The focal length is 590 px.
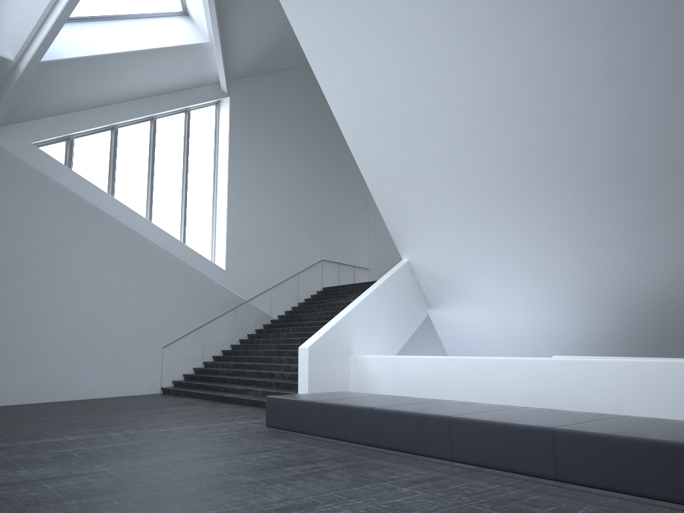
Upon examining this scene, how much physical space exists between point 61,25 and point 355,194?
51.0 feet

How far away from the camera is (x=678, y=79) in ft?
25.6

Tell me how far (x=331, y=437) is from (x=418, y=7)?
6888 mm

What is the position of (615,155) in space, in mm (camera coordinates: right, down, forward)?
(4347, -1598, 9414)

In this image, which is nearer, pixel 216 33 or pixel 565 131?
pixel 565 131

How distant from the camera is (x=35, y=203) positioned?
14.1 m

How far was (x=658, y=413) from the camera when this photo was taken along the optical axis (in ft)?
26.2

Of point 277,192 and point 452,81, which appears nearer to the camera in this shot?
point 452,81

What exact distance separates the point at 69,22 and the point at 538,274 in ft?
40.0

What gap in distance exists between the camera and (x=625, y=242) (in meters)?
10.7

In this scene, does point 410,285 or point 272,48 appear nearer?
point 410,285

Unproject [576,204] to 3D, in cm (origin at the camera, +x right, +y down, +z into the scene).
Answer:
(427, -95, 1079)

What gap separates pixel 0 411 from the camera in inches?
467

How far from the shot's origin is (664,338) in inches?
476

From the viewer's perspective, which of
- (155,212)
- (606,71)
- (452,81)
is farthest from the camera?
(155,212)

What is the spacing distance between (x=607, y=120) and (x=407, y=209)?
6311 mm

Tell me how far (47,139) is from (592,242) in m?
12.9

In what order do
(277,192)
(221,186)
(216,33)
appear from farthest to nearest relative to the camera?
(277,192) > (221,186) > (216,33)

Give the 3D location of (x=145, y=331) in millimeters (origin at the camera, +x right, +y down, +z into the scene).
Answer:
(-5407, 2066, 16283)

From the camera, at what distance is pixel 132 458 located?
22.4 feet

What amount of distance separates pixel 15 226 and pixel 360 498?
11880 millimetres

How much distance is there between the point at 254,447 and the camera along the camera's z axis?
753 centimetres

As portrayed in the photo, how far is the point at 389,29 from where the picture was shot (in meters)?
10.5
